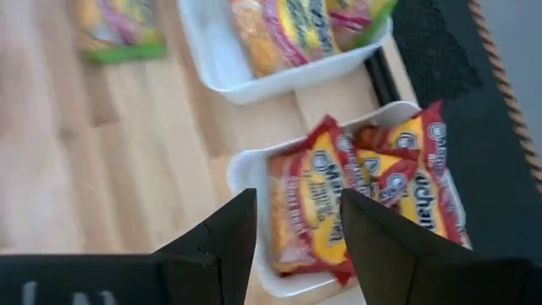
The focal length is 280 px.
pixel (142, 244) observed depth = 33.4 centimeters
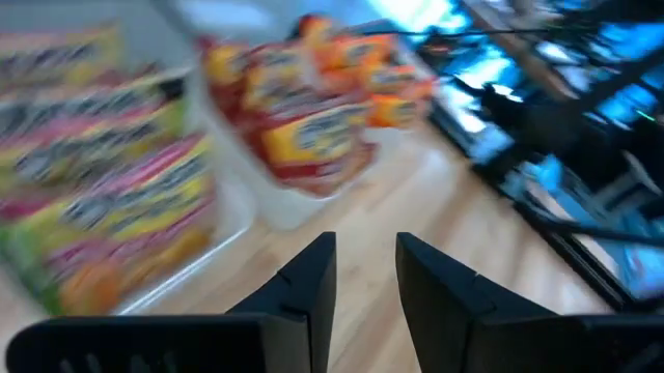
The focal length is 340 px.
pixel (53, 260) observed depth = 18.9 centimeters
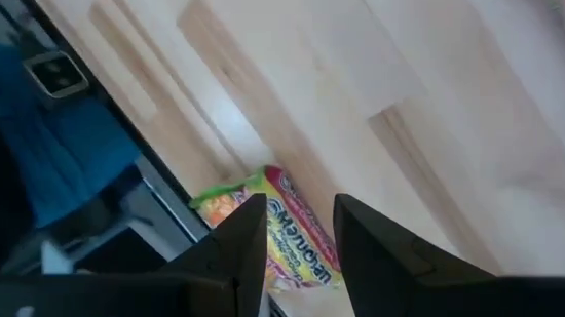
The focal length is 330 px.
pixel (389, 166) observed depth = 24.4 centimeters
